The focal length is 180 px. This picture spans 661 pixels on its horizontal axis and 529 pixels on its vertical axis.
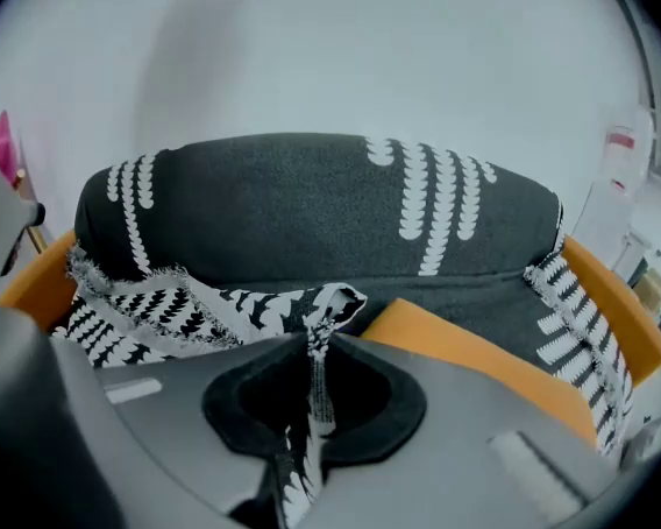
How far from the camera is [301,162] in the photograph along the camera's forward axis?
257mm

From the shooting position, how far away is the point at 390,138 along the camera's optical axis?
0.283m

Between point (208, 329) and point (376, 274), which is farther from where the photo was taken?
point (376, 274)

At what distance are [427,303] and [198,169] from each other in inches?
20.21

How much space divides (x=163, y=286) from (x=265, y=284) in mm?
257

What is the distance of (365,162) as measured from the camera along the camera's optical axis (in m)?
0.264

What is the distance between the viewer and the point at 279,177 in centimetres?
26.2

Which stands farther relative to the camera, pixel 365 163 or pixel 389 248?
pixel 389 248

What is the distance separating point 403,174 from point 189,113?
0.435m

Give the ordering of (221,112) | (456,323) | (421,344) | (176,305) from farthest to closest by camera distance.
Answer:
(456,323), (176,305), (221,112), (421,344)

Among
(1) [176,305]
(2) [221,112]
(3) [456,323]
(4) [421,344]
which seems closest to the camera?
(4) [421,344]

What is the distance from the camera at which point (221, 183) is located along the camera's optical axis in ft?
0.833

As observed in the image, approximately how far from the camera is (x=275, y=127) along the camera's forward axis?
0.261 m

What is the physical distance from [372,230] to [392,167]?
0.382ft

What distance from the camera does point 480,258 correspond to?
1.167ft

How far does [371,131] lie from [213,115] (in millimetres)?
311

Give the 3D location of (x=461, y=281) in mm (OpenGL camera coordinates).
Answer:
(310, -45, -368)

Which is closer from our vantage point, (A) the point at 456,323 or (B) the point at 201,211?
(B) the point at 201,211

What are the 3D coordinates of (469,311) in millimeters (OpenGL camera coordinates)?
(313, -111, -339)

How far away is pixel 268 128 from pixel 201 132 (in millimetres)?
142

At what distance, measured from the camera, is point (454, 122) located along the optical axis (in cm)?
26.3

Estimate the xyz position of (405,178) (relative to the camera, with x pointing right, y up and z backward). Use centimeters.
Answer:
(13.4, 14.8, -27.6)

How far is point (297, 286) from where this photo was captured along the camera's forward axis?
33.5cm
